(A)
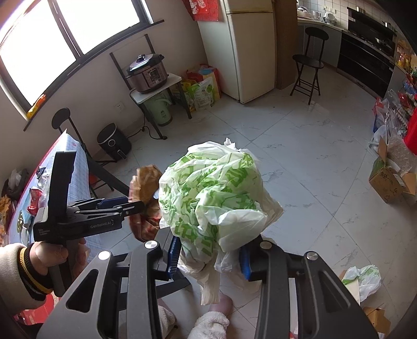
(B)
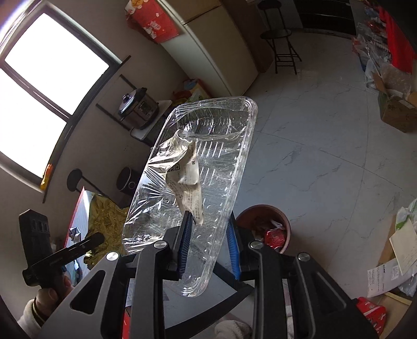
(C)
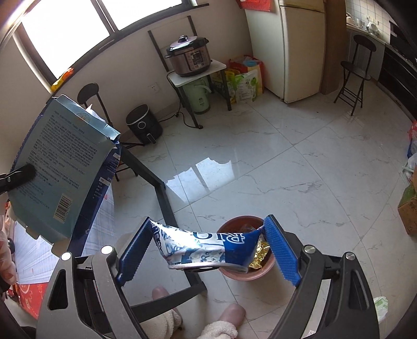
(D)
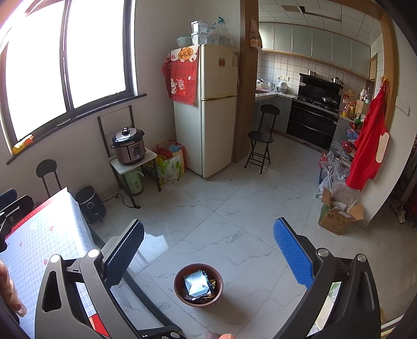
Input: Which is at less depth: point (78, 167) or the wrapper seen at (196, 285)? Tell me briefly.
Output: The wrapper seen at (196, 285), it seems.
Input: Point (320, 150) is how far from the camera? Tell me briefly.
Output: 237.8 centimetres.
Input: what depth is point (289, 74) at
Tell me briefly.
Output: 252.5 centimetres or so.
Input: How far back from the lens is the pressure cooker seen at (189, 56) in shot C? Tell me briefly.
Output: Estimated at 79.8 centimetres.
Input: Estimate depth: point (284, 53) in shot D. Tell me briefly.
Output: I'd estimate 218.8 centimetres.
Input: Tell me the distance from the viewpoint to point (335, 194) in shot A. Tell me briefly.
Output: About 80.7 centimetres.
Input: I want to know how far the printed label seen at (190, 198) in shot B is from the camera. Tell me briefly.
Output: About 10.9 centimetres.
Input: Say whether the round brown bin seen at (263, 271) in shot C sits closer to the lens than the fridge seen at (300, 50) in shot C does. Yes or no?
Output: yes
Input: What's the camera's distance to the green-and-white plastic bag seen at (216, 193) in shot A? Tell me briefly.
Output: Roughly 8.3 centimetres from the viewpoint.
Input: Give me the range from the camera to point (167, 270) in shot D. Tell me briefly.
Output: I'd say 97.1 centimetres.
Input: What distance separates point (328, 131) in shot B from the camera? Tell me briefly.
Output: The camera is 82.5 centimetres from point (328, 131) in shot B.
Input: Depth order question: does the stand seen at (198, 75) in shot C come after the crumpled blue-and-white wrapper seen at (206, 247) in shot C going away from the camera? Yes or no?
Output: yes
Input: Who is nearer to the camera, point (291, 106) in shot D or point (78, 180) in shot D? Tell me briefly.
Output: Point (78, 180) in shot D, by the look of it.
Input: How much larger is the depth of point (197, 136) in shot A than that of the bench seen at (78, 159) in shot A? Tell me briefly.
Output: Just about 78.5 centimetres.
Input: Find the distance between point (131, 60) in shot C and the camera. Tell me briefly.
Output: Close to 94.0 centimetres.
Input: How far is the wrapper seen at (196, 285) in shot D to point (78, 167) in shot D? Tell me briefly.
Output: Just about 142.1 centimetres.
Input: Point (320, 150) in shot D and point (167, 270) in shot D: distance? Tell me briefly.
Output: roughly 293.3 centimetres
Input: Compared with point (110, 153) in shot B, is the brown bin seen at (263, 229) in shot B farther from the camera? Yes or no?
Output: no
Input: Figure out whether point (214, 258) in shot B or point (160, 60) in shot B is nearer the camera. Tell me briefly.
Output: Point (214, 258) in shot B is closest.
